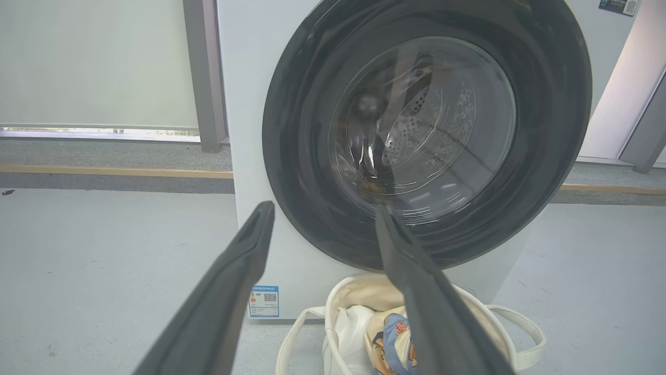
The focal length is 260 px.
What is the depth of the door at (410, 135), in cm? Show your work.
Physical span ≈ 47.0 cm
Edges: (262, 135), (584, 135)
Apparent span = 584 - 262 = 322 px
Distance = focal length * physical span / apparent span = 260 * 47.0 / 322 = 38.0 cm
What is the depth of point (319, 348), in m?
0.558
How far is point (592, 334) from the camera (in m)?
0.643
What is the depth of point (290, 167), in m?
0.380
